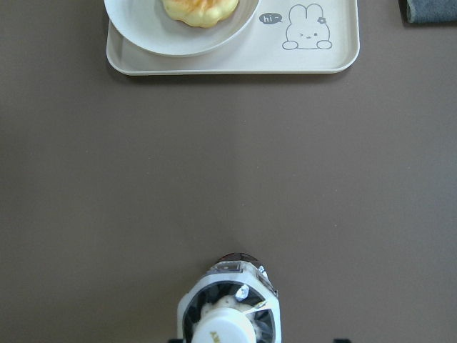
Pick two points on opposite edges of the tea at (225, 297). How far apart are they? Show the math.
True size ≈ 5.6 cm
Edges: (183, 297), (277, 297)
Size in the image = 277 - 183 = 94 px
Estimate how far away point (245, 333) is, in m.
0.155
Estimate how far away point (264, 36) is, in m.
0.411
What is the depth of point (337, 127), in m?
0.384
